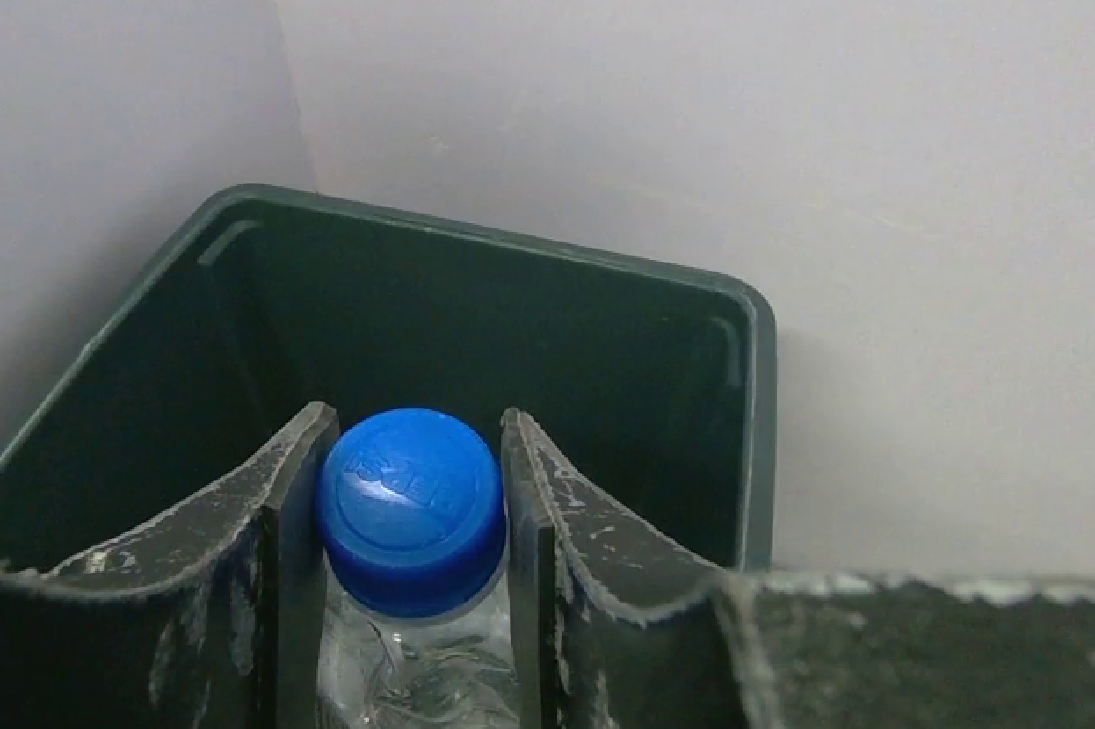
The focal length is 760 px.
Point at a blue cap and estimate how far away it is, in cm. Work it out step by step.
Position in the image: (410, 508)
Endpoints: (402, 410), (419, 617)
Size in pixels = sqrt((419 - 402)^2 + (617 - 410)^2) = 208 px
Physical size: about 3.2 cm
Depth = focal length * physical size / size in pixels = 760 * 3.2 / 208 = 11.7 cm
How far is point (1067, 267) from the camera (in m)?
0.350
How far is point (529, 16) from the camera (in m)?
0.383
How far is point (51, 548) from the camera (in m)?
0.305
